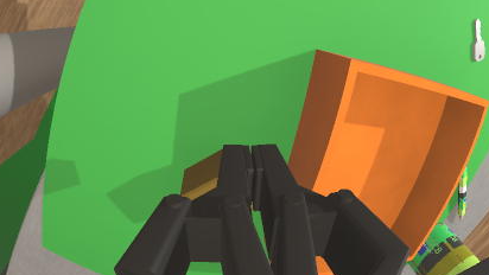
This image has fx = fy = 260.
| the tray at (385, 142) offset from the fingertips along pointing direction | 6.5 centimetres |
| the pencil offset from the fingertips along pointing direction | 6.5 centimetres |
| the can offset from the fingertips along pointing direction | 1.5 centimetres |
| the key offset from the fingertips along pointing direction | 7.0 centimetres |
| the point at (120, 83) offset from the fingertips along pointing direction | 6.0 centimetres |
